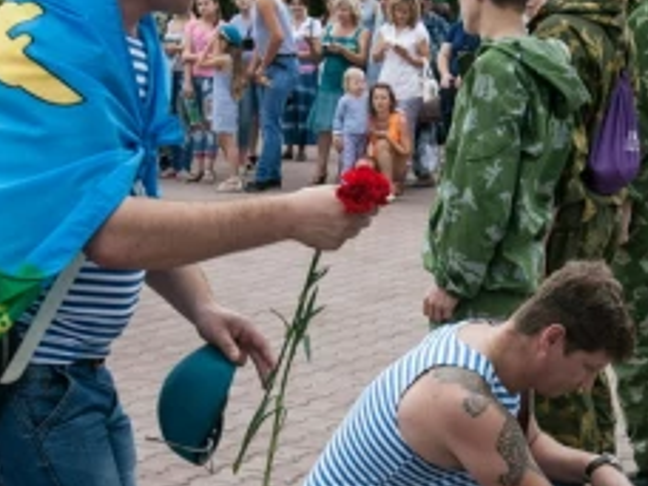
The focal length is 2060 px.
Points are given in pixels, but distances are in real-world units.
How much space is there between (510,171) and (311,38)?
16262mm

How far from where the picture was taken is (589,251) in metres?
6.47

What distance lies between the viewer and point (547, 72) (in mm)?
5775

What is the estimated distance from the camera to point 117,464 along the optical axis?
3.93 meters

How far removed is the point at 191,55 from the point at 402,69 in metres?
2.54

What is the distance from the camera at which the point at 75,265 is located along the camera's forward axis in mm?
3633

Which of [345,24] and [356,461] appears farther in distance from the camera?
[345,24]

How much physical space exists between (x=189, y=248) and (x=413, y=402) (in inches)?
44.3

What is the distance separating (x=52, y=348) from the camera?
375 cm

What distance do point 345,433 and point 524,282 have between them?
4.20ft

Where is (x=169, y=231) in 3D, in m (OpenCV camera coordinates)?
(-0.26, -0.02, 3.47)

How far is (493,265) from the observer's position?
588 cm

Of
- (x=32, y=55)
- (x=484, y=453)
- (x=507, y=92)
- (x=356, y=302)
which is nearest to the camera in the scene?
(x=32, y=55)

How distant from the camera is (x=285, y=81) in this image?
1930 cm

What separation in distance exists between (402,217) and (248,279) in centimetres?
494

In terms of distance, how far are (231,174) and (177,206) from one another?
654 inches

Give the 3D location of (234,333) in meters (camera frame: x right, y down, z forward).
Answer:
(-0.18, 0.18, 4.14)

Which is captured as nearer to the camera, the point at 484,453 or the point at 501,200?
the point at 484,453

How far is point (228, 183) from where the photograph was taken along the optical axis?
19.3m

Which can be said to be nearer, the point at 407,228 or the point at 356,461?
the point at 356,461

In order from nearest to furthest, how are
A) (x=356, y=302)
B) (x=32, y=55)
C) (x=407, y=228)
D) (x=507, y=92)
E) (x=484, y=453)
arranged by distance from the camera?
(x=32, y=55) → (x=484, y=453) → (x=507, y=92) → (x=356, y=302) → (x=407, y=228)

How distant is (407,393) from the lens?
4509 millimetres

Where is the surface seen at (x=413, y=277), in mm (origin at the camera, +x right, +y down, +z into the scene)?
(597, 227, 13757)
